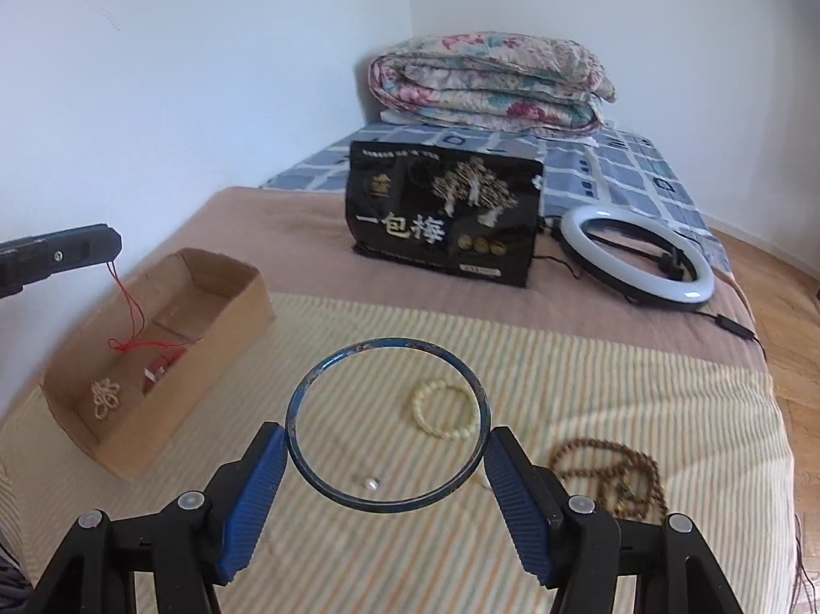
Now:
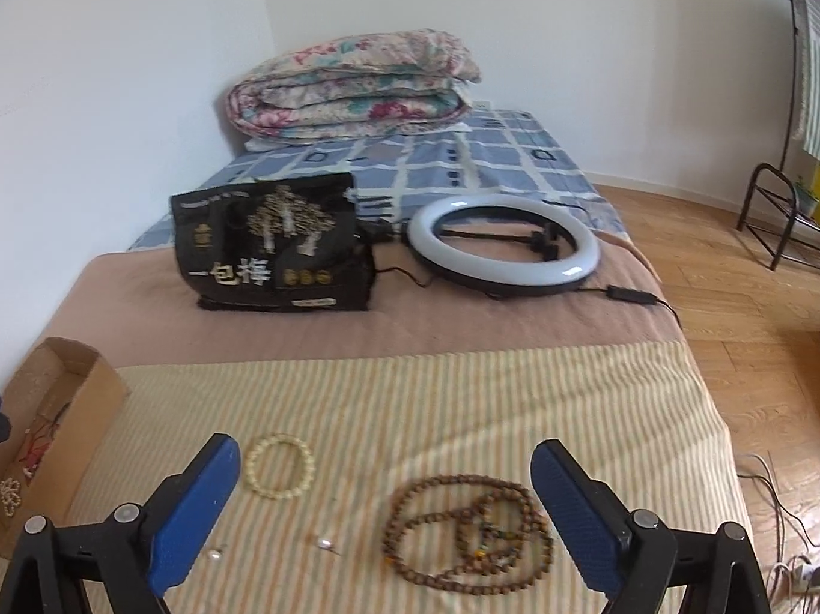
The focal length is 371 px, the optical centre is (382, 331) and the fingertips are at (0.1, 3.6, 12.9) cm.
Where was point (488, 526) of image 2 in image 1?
[625, 487]
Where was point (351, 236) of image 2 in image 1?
[533, 218]
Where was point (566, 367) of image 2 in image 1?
[685, 372]
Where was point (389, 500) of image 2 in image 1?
[548, 452]
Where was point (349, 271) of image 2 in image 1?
[524, 249]
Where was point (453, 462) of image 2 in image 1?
[599, 430]
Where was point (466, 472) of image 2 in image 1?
[610, 440]
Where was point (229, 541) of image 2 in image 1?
[389, 472]
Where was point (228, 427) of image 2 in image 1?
[393, 366]
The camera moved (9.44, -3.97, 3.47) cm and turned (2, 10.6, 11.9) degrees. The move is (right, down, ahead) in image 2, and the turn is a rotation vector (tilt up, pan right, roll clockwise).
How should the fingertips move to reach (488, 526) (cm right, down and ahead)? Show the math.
Same point in image 1: (625, 487)
Lens distortion: large, but it has little effect on this depth
With the camera's turn undone = (625, 487) rotated by (-2, -10.6, -11.9) degrees = (564, 443)
Shift in y = 443 - 526 = -83 px
Pixels from centre = 443 - 331 = 112 px
Depth = (focal length · move down - pixels from centre · move ahead) / shift = (371 · (-3.97) - 112 · 3.47) / (-83) = (-1472.87 - 388.64) / (-83) = -1861.51 / (-83) = 22.4 cm
Right of the camera ≈ 7.4 cm
Down from the camera ≈ 13.6 cm
Offset = (right, down, depth) - fingertips = (7.4, 13.6, 22.4) - (0.1, 3.6, 12.9) = (7.3, 10.0, 9.5) cm
Between the fingers? no
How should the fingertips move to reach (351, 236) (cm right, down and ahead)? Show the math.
Same point in image 1: (533, 218)
Lens distortion: too large to triangulate
Depth ≈ 35.1 cm
Right of the camera ≈ -3.0 cm
Down from the camera ≈ -9.2 cm
Offset = (right, down, depth) - fingertips = (-3.0, -9.2, 35.1) - (0.1, 3.6, 12.9) = (-3.1, -12.8, 22.2) cm
Between the fingers? no
